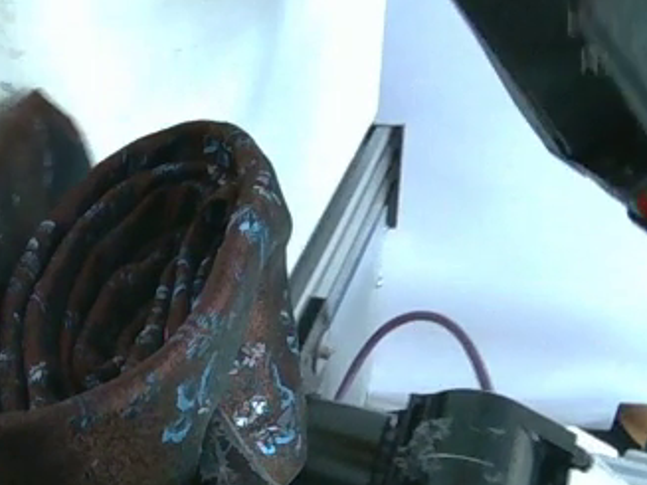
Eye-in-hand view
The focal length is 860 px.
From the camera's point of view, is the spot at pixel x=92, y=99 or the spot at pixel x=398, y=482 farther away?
The spot at pixel x=398, y=482, it's more distant.
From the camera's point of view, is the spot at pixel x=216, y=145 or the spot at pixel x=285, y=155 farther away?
The spot at pixel x=285, y=155, it's more distant.
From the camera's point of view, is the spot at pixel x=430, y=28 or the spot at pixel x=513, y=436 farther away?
The spot at pixel x=430, y=28, it's more distant.
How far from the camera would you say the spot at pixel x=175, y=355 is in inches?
3.8 inches, roughly.
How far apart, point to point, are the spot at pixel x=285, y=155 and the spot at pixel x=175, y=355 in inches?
I get 13.3 inches.
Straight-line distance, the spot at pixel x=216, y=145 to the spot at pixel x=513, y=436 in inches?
roughly 13.3 inches
